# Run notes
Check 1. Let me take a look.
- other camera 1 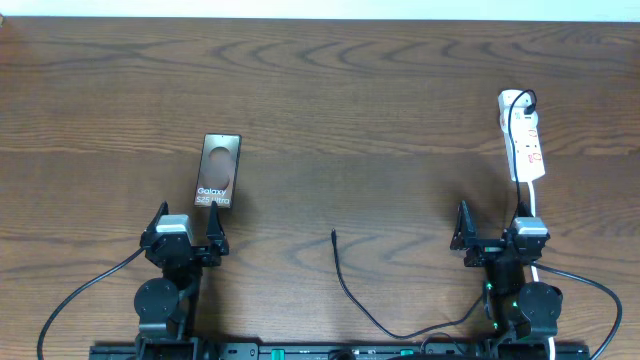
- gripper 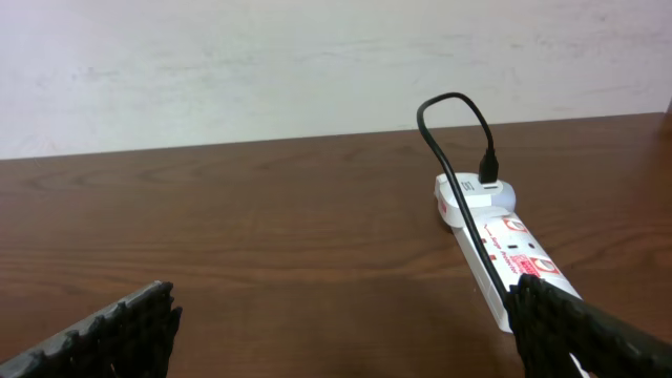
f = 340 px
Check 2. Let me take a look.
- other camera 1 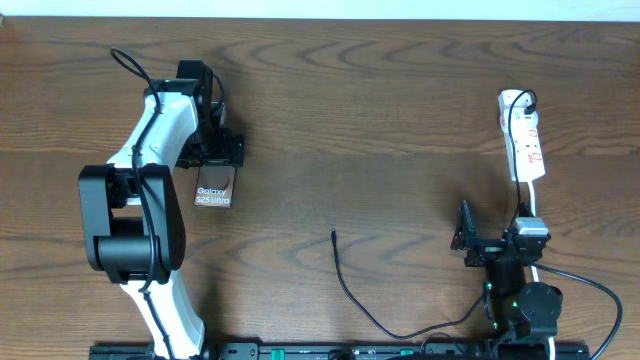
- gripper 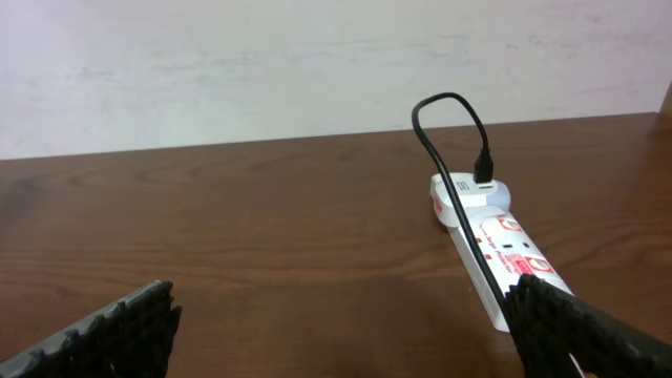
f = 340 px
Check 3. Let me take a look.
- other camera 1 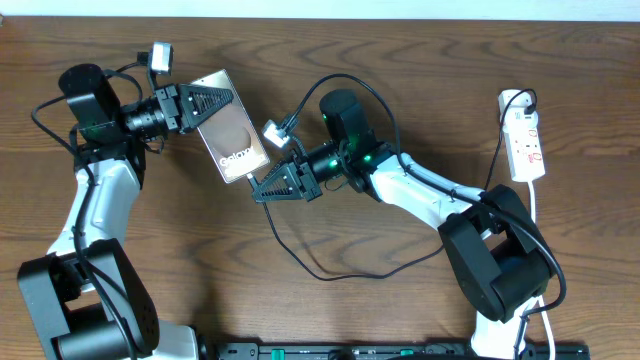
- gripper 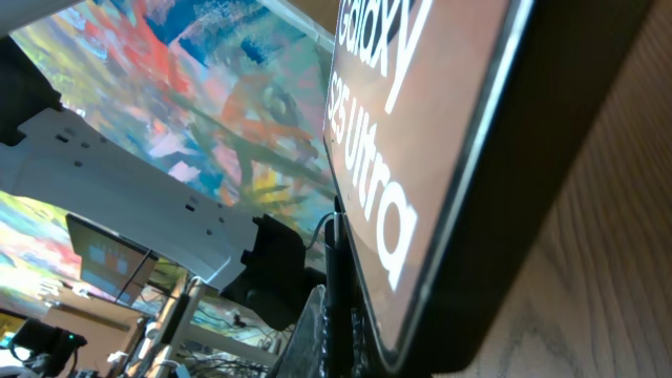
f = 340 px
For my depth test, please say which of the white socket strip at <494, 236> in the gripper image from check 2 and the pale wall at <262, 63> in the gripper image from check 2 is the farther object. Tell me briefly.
The pale wall is more distant.
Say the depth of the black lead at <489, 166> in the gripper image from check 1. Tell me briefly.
32.9 cm.
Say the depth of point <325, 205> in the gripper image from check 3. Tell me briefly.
It's about 124.9 cm away.
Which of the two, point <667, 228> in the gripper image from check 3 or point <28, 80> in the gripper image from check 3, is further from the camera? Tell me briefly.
The more distant is point <28, 80> in the gripper image from check 3.
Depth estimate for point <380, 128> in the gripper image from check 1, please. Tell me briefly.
Maybe 62.5 cm.
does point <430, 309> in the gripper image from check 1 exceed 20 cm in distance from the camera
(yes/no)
yes
